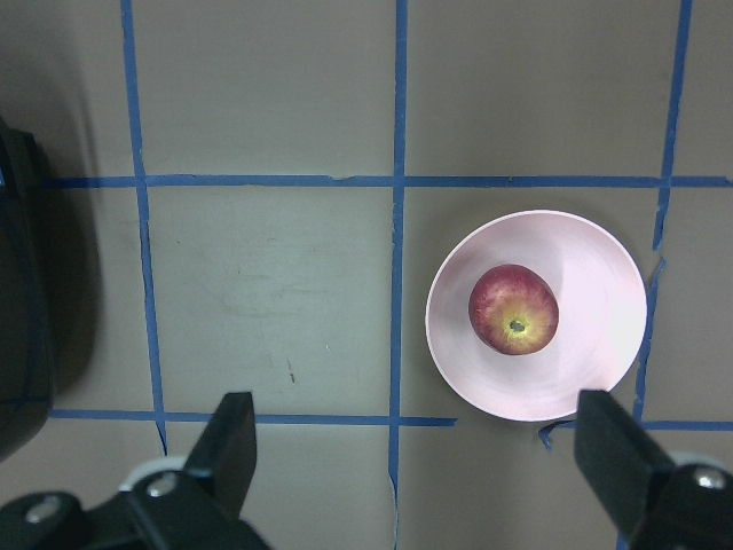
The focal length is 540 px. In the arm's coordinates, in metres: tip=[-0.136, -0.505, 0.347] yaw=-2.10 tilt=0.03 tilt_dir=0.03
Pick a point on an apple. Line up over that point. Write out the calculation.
Apple: at (512, 304)
Going straight down, the gripper lands at: (402, 246)
Gap right in the image ≈ 0.089 m
Gap up in the image ≈ -0.038 m
Image right, in the arm's axes = (cos(yaw), sin(yaw)) = (cos(-2.10), sin(-2.10)) = (-0.505, -0.863)
Image up, in the arm's axes = (-sin(yaw), cos(yaw)) = (0.863, -0.505)
Move = gap right × image right + gap up × image up = 0.089 × (-0.505, -0.863) + (-0.038) × (0.863, -0.505) = (-0.078, -0.058) m
Goal = tip + move = (-0.136, -0.505) + (-0.078, -0.058) = (-0.214, -0.563) m
Distance to move = √((-0.078)² + (-0.058)²) = 0.097 m
Lined up before the move (within 0.02 m)? 0.097 ≥ 0.02, so no
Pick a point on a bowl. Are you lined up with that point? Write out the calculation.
Bowl: at (589, 269)
Going straight down, the gripper lands at: (402, 246)
Gap right in the image ≈ 0.172 m
Gap up in the image ≈ -0.022 m
Image right, in the arm's axes = (cos(yaw), sin(yaw)) = (cos(-2.10), sin(-2.10)) = (-0.505, -0.863)
Image up, in the arm's axes = (-sin(yaw), cos(yaw)) = (0.863, -0.505)
Move = gap right × image right + gap up × image up = 0.172 × (-0.505, -0.863) + (-0.022) × (0.863, -0.505) = (-0.106, -0.137) m
Goal = tip + move = (-0.136, -0.505) + (-0.106, -0.137) = (-0.242, -0.642) m
Distance to move = √((-0.106)² + (-0.137)²) = 0.173 m
Lined up (within 0.02 m)? 0.173 ≥ 0.02, so no
